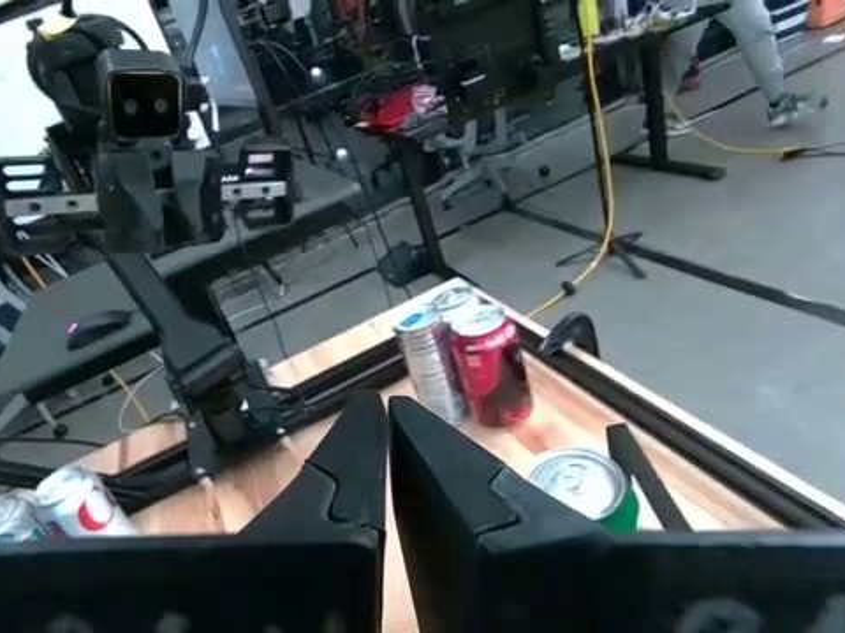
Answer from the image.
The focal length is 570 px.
Towing the red Coca-Cola can seen at [483, 331] and the green can seen at [576, 473] away from the lens together, is the green can seen at [576, 473] the trailing one? Return JSON.

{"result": "yes"}

Once the picture is rotated 180 degrees, which would have the smaller top-origin y pixel value, the green can seen at [576, 473] or the red Coca-Cola can seen at [483, 331]? Return JSON.

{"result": "the green can"}

Would it be correct to say the red Coca-Cola can seen at [483, 331] sits farther from the lens than the green can seen at [576, 473]? Return JSON.

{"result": "yes"}

